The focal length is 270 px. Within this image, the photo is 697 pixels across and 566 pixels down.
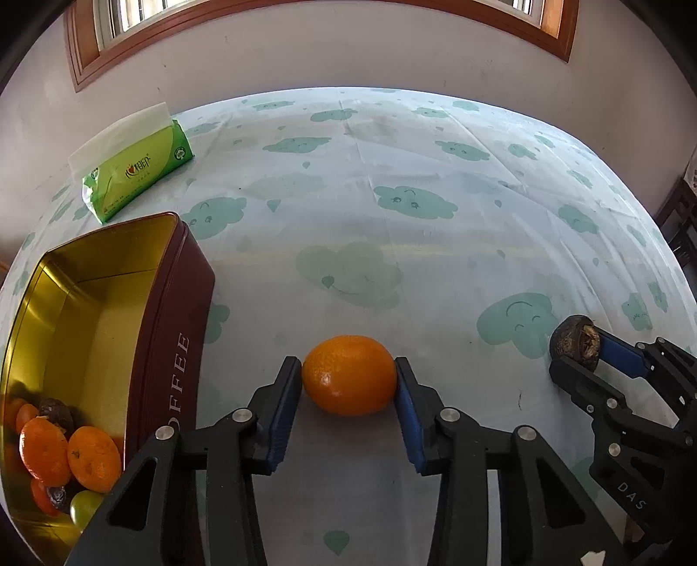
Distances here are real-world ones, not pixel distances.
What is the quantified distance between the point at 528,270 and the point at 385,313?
11.7 centimetres

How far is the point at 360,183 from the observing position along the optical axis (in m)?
0.208

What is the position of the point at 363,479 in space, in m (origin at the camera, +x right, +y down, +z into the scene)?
(0.008, 0.082, 0.100)

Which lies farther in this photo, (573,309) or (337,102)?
(337,102)

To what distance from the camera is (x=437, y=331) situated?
0.140 metres

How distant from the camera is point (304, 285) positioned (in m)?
0.155

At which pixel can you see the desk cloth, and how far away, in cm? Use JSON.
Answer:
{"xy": [392, 183], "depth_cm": 21.0}

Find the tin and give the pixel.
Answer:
(65,279)

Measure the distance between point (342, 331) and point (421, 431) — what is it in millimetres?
76

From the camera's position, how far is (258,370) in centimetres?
12.7

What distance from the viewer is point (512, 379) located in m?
0.123

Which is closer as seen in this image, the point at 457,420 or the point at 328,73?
the point at 457,420

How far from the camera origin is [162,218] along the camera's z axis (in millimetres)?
120

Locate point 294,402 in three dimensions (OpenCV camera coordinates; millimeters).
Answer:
(-21, 42, 100)

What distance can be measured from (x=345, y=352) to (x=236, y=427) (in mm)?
50

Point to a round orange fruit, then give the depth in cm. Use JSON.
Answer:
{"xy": [350, 375], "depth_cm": 9.8}

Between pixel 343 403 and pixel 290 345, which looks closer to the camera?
pixel 343 403

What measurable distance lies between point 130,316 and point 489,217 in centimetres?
28.2

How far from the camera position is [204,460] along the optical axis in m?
0.062

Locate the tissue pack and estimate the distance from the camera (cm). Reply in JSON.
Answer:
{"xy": [135, 174], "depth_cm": 19.6}

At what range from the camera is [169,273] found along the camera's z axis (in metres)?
0.104
